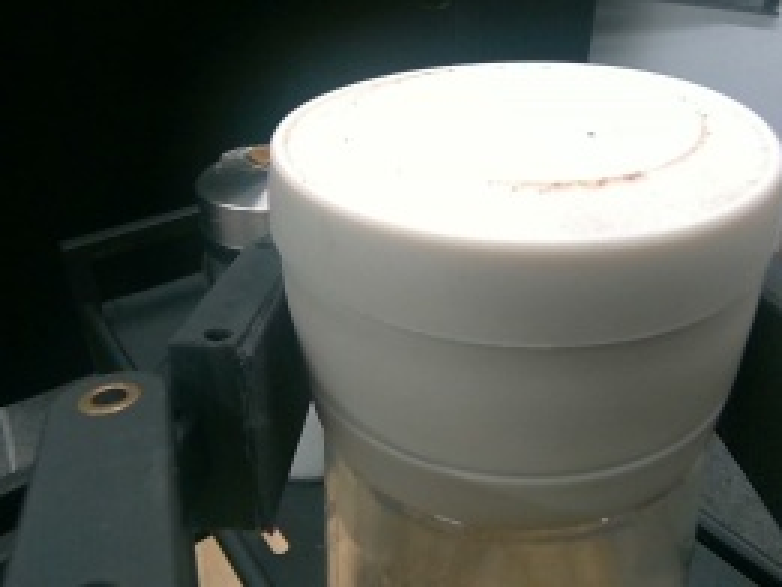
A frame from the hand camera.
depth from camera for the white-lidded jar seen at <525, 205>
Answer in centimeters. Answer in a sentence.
Seen from the camera, the white-lidded jar seen at <525, 205> lies at a depth of 6.1 cm.
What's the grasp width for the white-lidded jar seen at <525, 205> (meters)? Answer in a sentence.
To grasp the white-lidded jar seen at <525, 205>, the gripper must open about 0.049 m.
